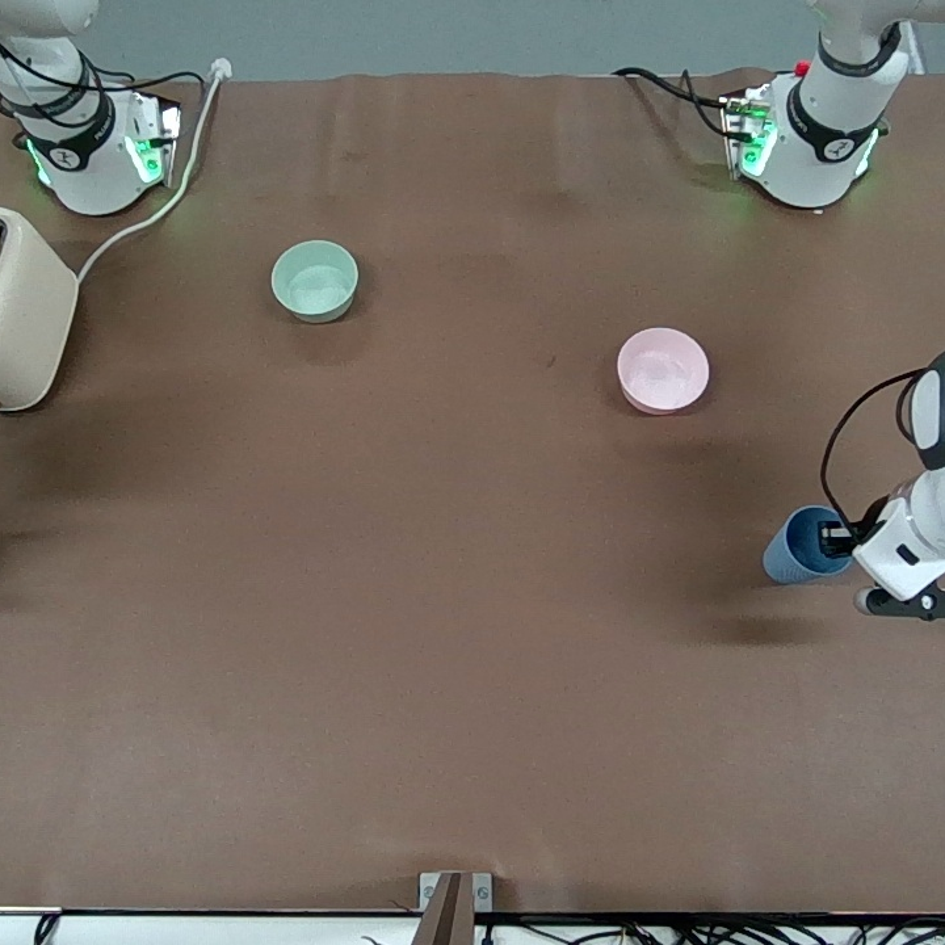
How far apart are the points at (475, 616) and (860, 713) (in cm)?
46.9
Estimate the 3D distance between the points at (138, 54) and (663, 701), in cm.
238.5
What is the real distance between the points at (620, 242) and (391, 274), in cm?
33.8
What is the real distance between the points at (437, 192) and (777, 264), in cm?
50.7
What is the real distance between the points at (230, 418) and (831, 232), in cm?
90.8
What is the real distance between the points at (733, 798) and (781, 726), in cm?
10.4
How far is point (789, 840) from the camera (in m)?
0.976
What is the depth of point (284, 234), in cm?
128.2
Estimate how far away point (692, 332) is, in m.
1.207
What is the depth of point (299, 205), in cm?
130.3
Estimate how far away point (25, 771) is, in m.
1.022
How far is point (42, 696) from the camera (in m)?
1.053
